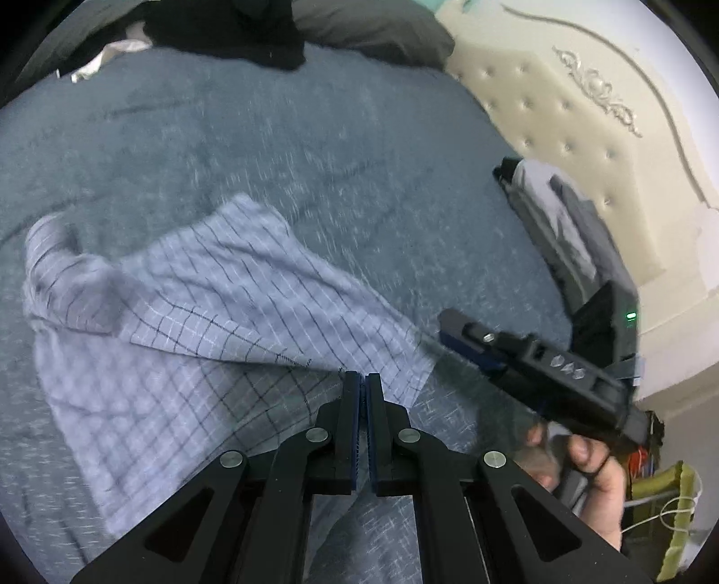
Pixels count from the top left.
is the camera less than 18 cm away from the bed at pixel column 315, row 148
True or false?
false

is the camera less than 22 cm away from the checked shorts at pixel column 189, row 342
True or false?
true

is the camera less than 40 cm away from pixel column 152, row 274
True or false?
true

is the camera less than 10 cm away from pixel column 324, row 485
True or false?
true

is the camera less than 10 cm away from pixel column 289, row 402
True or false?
false

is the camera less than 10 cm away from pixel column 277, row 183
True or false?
false

